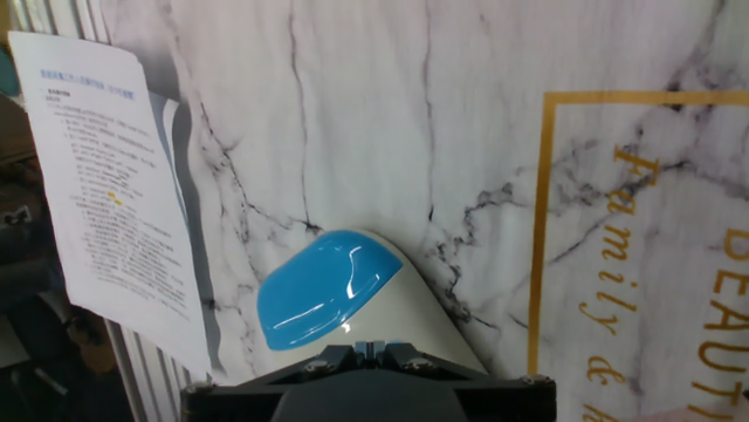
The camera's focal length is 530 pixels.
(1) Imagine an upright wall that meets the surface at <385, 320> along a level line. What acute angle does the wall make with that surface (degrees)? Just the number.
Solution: 77
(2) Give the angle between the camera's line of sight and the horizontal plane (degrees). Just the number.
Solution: 47
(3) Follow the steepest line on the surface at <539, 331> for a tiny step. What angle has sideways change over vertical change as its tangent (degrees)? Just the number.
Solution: 90
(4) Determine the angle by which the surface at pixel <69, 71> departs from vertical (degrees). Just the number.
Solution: 89
